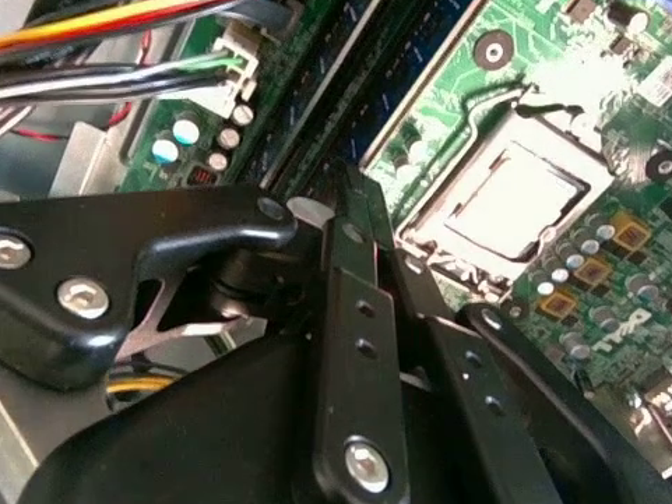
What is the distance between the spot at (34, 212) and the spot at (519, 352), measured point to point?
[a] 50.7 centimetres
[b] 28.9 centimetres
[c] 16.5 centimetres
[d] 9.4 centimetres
d
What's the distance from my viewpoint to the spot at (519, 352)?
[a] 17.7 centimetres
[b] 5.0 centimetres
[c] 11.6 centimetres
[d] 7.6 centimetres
c
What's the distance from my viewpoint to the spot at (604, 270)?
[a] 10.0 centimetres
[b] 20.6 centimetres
b
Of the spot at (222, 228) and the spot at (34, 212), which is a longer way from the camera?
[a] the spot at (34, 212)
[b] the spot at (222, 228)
b
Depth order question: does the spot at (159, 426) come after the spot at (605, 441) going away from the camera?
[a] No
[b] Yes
a
